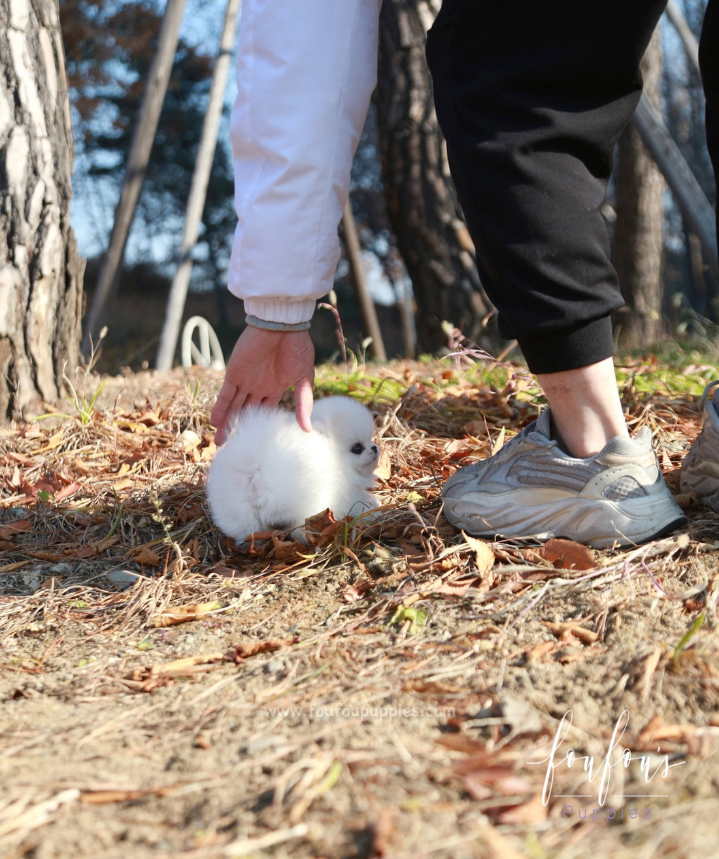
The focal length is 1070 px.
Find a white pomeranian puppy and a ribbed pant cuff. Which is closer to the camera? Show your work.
White pomeranian puppy: at (293, 469), depth ≈ 137.2 cm
Ribbed pant cuff: at (569, 347), depth ≈ 117.2 cm
Comparison: 117.2 < 137.2
Closer: ribbed pant cuff
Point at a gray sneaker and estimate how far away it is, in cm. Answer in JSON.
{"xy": [565, 491], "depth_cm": 125.6}
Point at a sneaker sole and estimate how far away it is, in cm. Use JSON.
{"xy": [569, 518], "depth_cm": 126.0}
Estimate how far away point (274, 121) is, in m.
1.214
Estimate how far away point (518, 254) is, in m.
1.150
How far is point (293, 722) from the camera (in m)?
1.012
